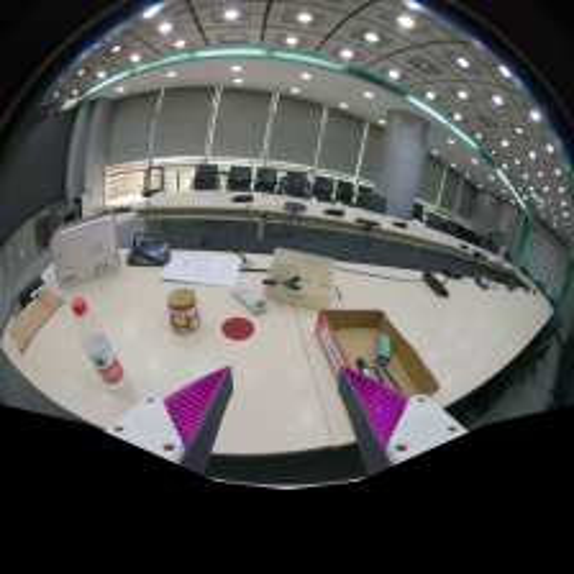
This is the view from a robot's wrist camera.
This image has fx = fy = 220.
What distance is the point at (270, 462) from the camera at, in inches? Approximately 38.8 inches.
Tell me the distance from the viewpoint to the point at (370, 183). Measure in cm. Approximately 586.0 centimeters.
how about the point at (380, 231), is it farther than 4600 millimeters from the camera No.
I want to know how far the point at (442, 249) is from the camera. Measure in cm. Approximately 239.8 centimeters.
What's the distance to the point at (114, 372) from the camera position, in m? Approximately 0.316 meters.
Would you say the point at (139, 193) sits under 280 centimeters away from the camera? No.
